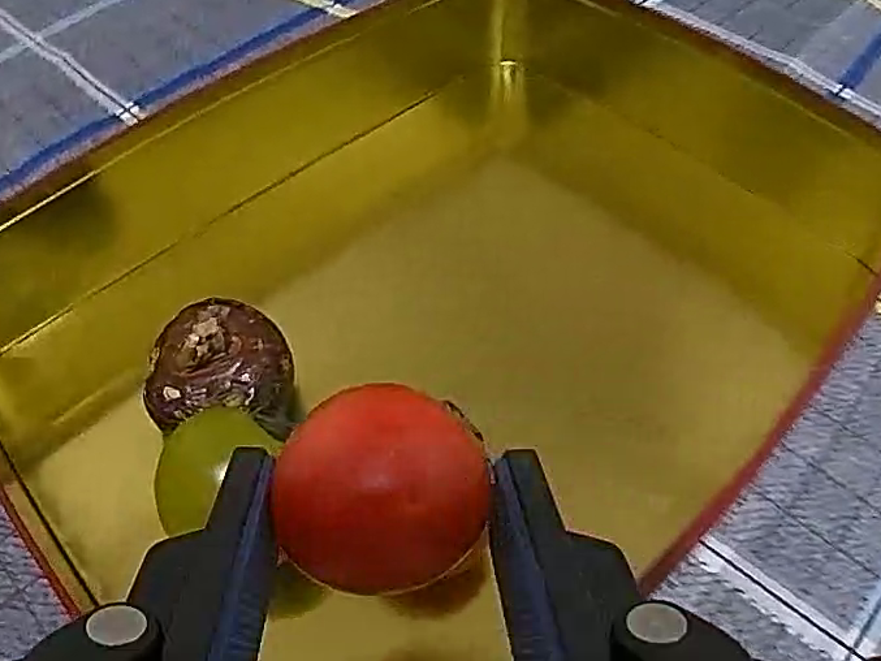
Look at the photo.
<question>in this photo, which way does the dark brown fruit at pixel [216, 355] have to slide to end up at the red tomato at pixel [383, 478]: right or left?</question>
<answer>right</answer>
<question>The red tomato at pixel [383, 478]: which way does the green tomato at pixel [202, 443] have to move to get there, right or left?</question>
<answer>right</answer>
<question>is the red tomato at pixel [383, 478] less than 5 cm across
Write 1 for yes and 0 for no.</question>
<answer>1</answer>
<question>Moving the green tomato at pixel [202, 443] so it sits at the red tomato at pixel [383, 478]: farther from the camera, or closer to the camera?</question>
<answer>closer</answer>
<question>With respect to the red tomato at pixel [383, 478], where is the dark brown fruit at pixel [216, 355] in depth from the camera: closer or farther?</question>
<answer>farther</answer>
